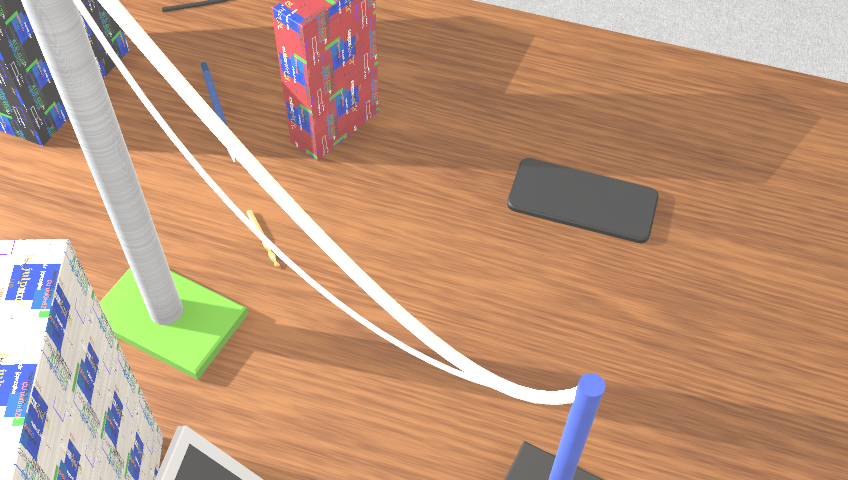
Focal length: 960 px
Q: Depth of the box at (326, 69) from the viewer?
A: 89.8 centimetres
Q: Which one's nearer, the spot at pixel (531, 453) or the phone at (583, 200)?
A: the spot at pixel (531, 453)
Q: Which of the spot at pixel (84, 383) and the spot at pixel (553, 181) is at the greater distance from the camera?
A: the spot at pixel (553, 181)
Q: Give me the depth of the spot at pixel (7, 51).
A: 88.7 centimetres
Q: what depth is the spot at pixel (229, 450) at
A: 79.1 centimetres
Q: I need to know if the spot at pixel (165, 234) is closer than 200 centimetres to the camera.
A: yep
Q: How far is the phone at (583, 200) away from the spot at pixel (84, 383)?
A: 52.0 centimetres
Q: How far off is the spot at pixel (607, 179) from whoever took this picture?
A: 95.8 centimetres
